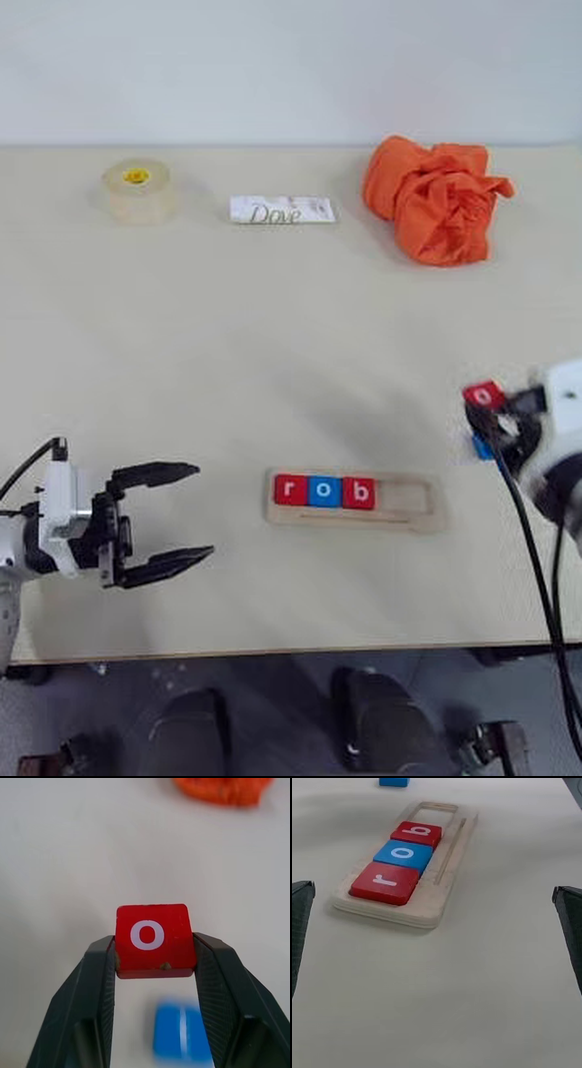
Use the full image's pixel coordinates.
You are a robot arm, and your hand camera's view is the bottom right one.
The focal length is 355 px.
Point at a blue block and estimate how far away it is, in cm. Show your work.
Location: (393, 778)
Edge pixels: (379, 779), (409, 779)
Span in pixels = 409 - 379 = 30 px
Real span ≈ 3.5 cm
Depth = focal length × real span / span in pixels = 355 × 3.5 / 30 = 41.4 cm
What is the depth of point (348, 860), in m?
0.25
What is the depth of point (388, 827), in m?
0.30
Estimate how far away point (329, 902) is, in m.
0.20
